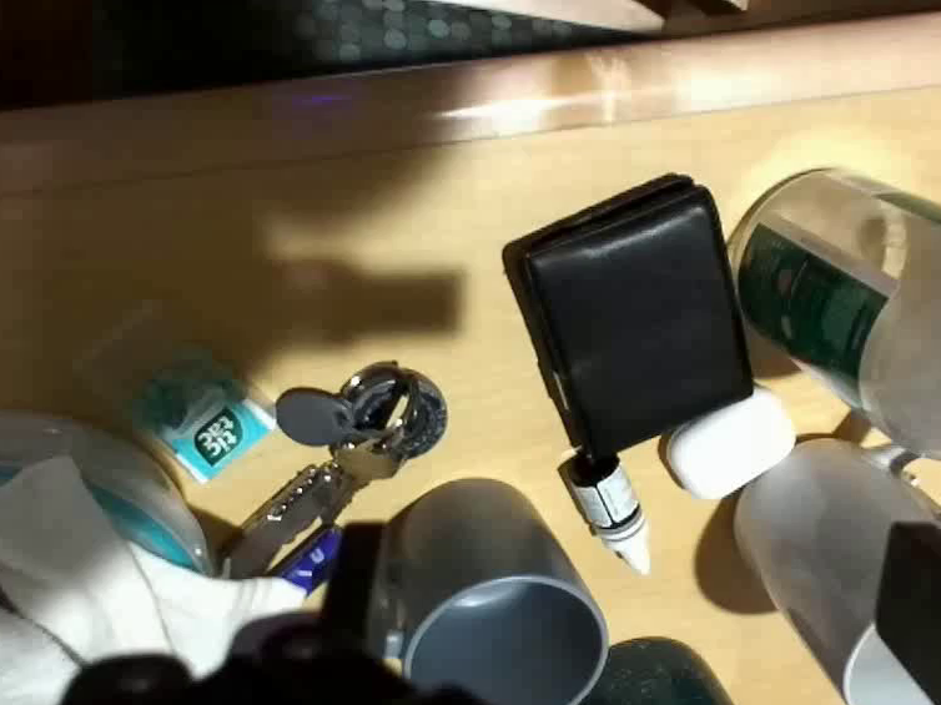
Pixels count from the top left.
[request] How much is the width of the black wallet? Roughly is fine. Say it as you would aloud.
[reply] Nine centimetres.
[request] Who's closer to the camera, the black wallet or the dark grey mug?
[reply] The black wallet.
